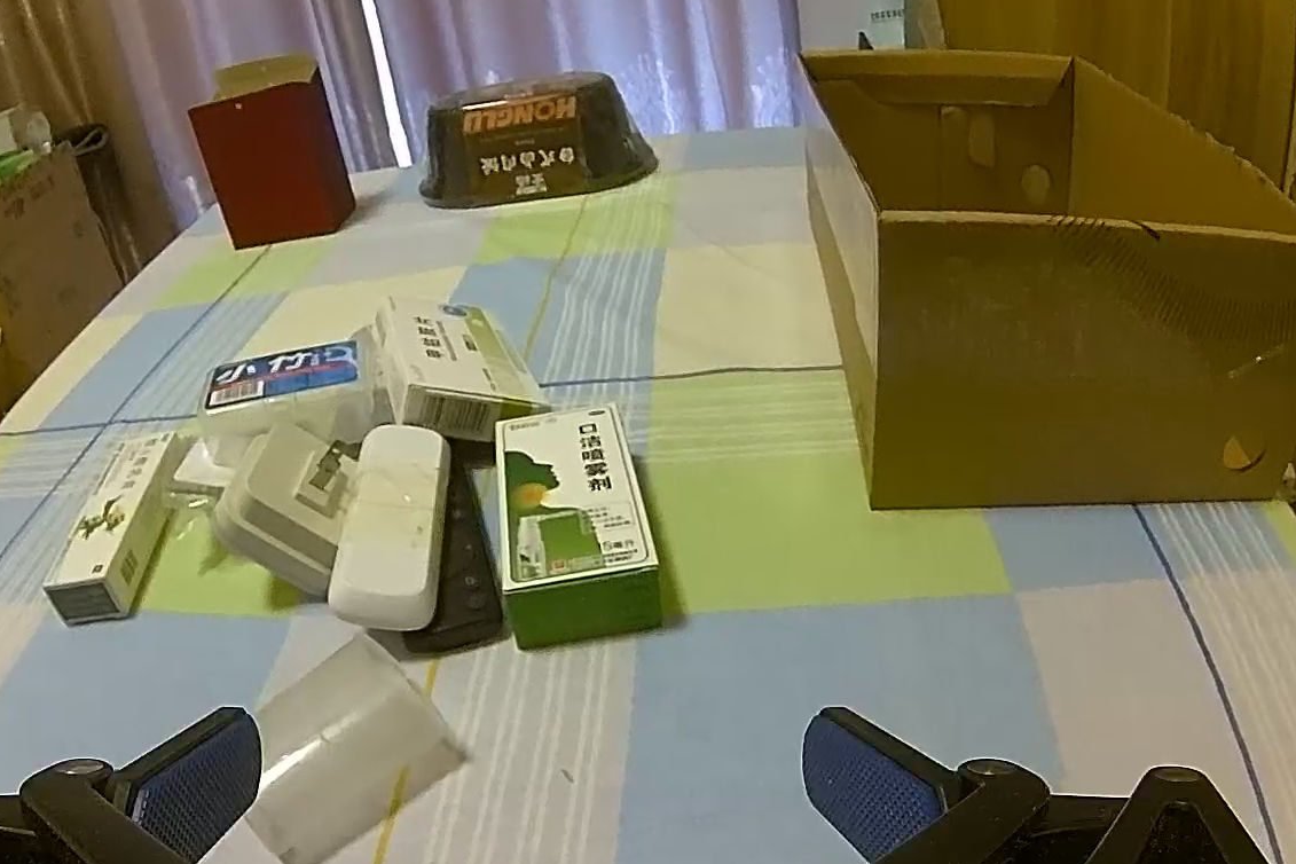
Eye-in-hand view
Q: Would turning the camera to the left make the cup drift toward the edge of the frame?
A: no
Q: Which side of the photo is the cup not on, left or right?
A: right
